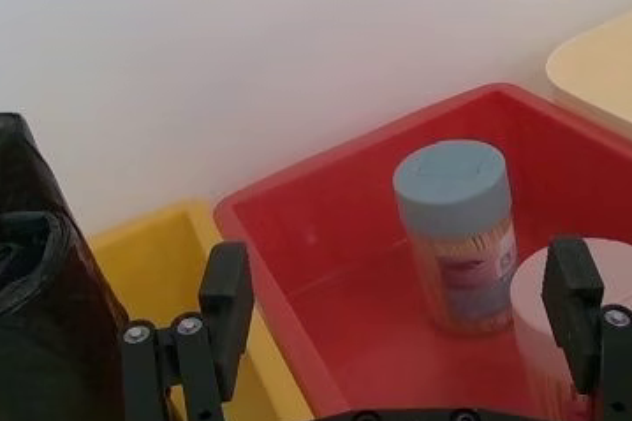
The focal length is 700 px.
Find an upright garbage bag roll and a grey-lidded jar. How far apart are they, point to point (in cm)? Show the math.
Upright garbage bag roll: at (0, 384), depth ≈ 15.1 cm
Grey-lidded jar: at (456, 238), depth ≈ 29.6 cm
Offset in the image plane ≈ 11.9 cm
Depth offset = 29.6 - 15.1 = 14.5 cm
Total distance = √(offset in the image plane² + depth offset²) = √(11.9² + 14.5²) = 18.8 cm
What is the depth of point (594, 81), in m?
0.419
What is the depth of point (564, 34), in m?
0.457
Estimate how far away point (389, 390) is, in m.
0.312
